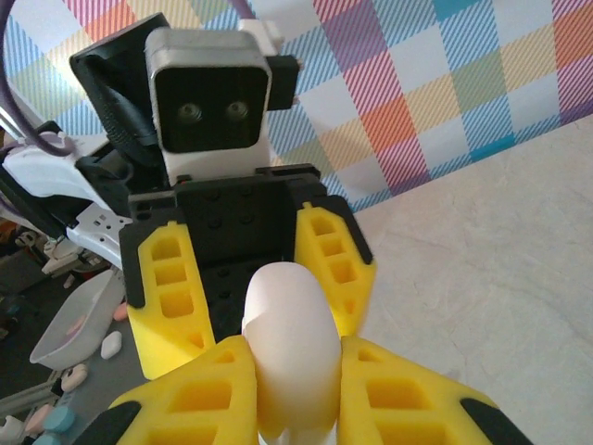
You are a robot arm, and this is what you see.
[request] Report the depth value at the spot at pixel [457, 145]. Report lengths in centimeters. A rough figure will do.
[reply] 73 centimeters.
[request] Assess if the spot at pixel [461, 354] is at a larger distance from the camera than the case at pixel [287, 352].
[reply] Yes.
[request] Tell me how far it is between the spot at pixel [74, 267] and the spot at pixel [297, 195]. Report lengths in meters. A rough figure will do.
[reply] 1.37 meters.
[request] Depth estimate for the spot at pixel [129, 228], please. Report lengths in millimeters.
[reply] 144 millimeters.
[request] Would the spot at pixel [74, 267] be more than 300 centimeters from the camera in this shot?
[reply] No.
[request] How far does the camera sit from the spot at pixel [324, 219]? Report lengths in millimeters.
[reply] 160 millimeters.
